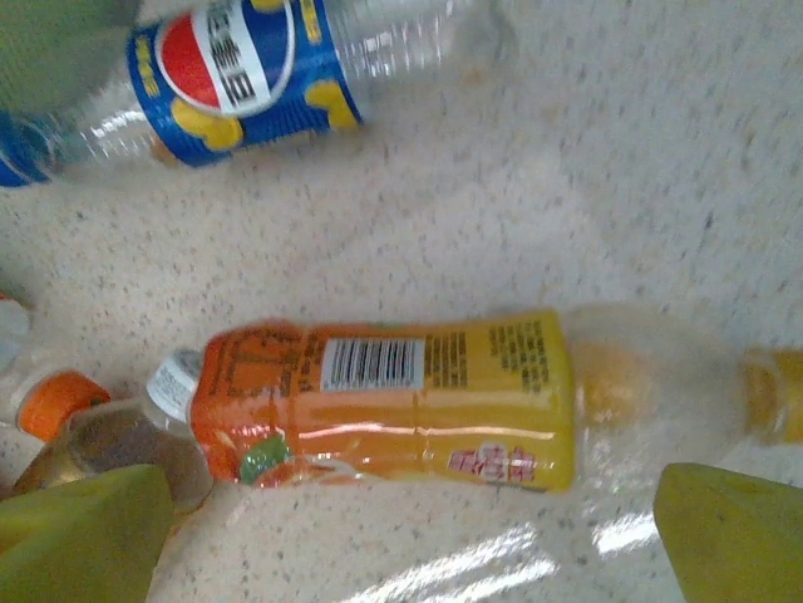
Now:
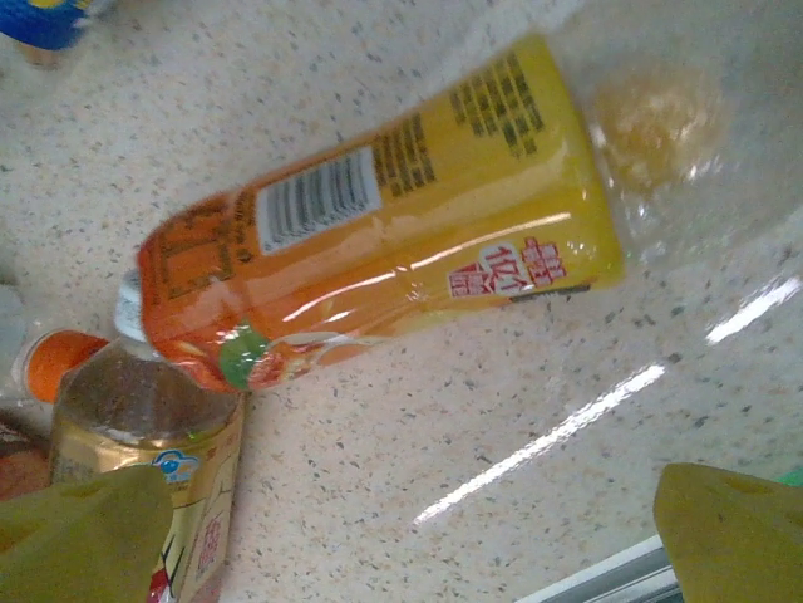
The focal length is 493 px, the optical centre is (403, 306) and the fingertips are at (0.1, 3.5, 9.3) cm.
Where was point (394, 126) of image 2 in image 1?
[444, 333]
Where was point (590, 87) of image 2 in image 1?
[582, 358]
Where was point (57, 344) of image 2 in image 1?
[64, 385]
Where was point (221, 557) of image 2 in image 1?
out of view
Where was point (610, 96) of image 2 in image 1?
[592, 368]
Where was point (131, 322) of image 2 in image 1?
[166, 395]
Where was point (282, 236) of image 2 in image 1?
[340, 382]
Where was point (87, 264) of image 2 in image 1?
[114, 317]
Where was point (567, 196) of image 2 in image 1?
[552, 428]
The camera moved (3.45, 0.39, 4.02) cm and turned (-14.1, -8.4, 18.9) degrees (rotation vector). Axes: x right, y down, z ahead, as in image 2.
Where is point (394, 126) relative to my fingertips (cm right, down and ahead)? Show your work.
Same point in image 1: (444, 333)
Lens distortion: small
With the camera's turn undone = (444, 333) rotated by (14.1, 8.4, -18.9) degrees = (505, 184)
Shift in x = 505 - 394 = 111 px
Pixels from centre = 505 - 403 = 102 px
Depth = (focal length · move right - pixels from centre · move ahead) / shift = (493 · 3.45 - 102 · 4.02) / 111 = (1700.85 - 410.04) / 111 = 1290.81 / 111 = 11.6 cm
Right of the camera = (x - centre x) · depth / focal length = (394 - 403) · 11.6 / 493 = -0.2 cm
Down from the camera = (y - centre y) · depth / focal length = (126 - 306) · 11.6 / 493 = -4.2 cm
From the fingertips = (right, down, depth) - fingertips = (-0.2, -4.2, 11.6) - (0.1, 3.5, 9.3) = (-0.3, -7.7, 2.3) cm
Would the fingertips close on that exact spot? no
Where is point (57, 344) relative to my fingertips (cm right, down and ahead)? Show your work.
Same point in image 1: (64, 385)
Lens distortion: small
With the camera's turn undone = (64, 385) rotated by (14.1, 8.4, -18.9) degrees = (188, 347)
Shift in x = 188 - 57 = 131 px
Pixels from centre = 188 - 403 = -215 px
Depth = (focal length · move right - pixels from centre · move ahead) / shift = (493 · 3.45 - (-215) · 4.02) / 131 = (1700.85 - (-864.3)) / 131 = 2565.15 / 131 = 19.6 cm
Right of the camera ≈ -14.0 cm
Down from the camera ≈ 1.5 cm
From the fingertips = (right, down, depth) - fingertips = (-14.0, 1.5, 19.6) - (0.1, 3.5, 9.3) = (-14.1, -2.0, 10.3) cm
Would the fingertips close on that exact spot? no
